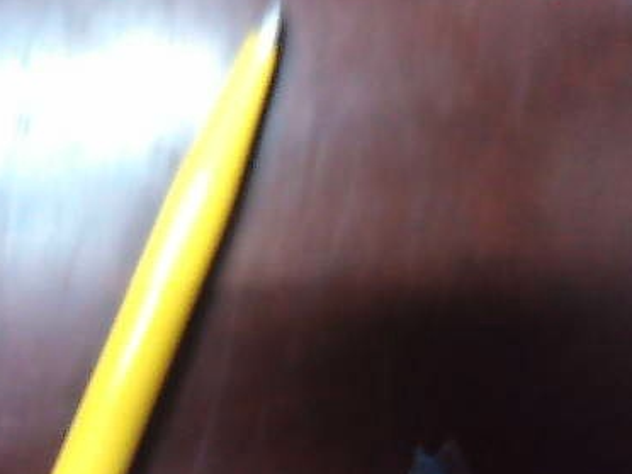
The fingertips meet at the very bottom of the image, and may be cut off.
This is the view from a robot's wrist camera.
Question: Give the two-axis move, ignoring depth, that centers the gripper on the yellow pen at (157,304). Reply in plain English.
Answer: 0.1 cm to the right and 1.2 cm up.

Question: How far forward along the gripper's pointing direction does the yellow pen at (157,304) sit relative to the gripper's fingertips? Reply in plain English.
Answer: Estimated 1.6 cm.

